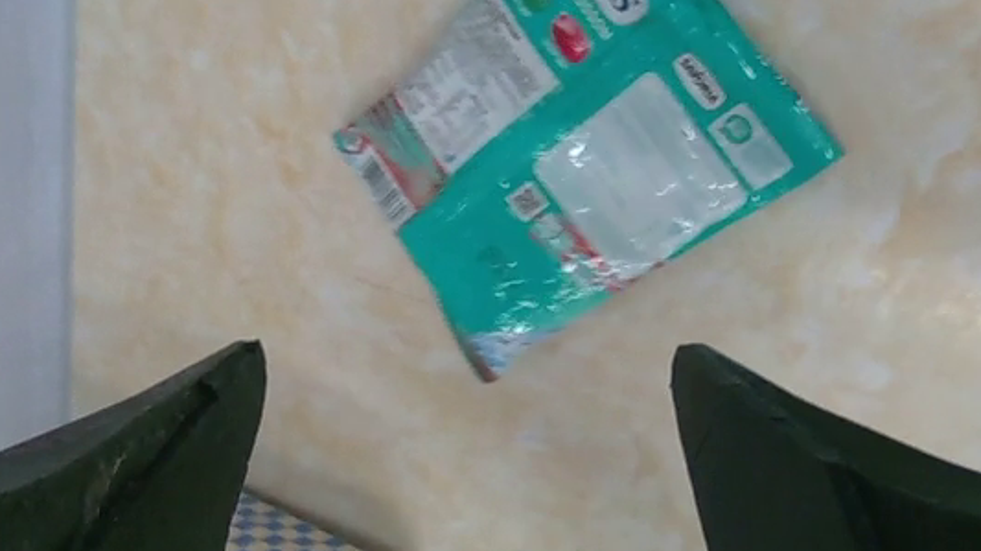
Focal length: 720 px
**So how far away from us is the pouch at (589, 126) in this picture (cm)? Tell me briefly.**
Close to 26.7 centimeters.

**Before I do anything, I need to know how wide the pouch at (589, 126) is. Give it in cm. Tell me briefly.**
My estimate is 15.4 centimeters.

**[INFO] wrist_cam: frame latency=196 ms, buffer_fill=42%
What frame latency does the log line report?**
The log line reports a frame latency of 196 ms.

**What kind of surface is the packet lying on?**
A beige, marbled surface

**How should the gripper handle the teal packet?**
Pinch it gently, without tearing it

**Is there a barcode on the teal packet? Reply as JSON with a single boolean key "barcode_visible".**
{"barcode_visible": true}

